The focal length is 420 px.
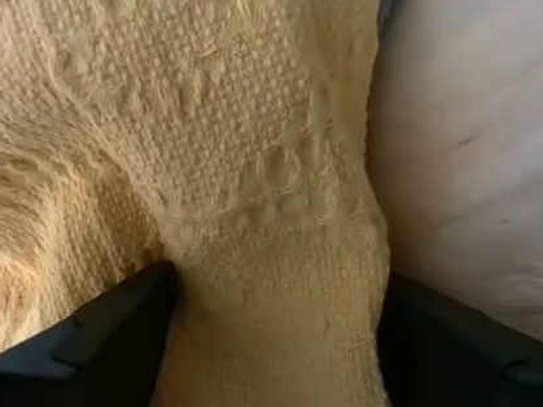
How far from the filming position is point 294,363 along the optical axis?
0.089 meters

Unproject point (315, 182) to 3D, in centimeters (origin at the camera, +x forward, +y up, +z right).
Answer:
(8.3, 0.4, 0.8)

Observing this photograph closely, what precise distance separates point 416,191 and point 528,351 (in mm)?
40

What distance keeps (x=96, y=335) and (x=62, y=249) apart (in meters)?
0.040

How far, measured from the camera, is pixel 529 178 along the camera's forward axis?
82 millimetres

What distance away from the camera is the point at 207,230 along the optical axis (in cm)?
8.7

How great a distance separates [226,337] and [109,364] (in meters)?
0.036

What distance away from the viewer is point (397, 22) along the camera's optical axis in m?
0.099

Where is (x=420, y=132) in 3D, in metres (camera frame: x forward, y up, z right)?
(0.095, 0.015, 0.032)

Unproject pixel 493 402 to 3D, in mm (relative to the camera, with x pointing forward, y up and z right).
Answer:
(64, -29, 32)

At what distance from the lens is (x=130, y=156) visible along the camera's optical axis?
0.086 meters

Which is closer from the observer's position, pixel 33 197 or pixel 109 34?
pixel 109 34

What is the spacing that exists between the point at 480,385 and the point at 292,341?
0.114 feet

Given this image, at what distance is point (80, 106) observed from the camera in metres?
0.084

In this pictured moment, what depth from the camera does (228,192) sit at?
84 mm

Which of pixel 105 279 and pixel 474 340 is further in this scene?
pixel 105 279

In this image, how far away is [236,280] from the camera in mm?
89

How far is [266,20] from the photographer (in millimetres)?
76

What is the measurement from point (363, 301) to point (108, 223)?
0.190ft

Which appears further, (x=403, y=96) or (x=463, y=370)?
(x=403, y=96)

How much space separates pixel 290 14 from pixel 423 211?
0.162 ft
